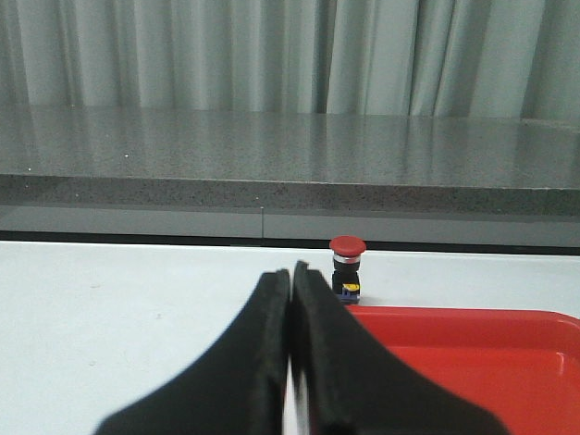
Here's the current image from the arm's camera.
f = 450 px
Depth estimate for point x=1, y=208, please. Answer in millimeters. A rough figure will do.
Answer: Depth: 626 millimetres.
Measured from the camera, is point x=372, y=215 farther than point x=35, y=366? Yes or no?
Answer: yes
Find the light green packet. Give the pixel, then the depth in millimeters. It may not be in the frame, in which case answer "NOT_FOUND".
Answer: NOT_FOUND
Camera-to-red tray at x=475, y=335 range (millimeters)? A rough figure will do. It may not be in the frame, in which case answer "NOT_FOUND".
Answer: Approximately 439 millimetres.
